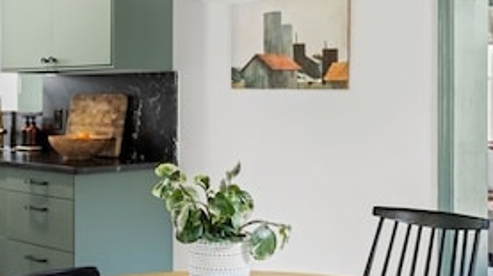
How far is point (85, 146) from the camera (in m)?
4.512
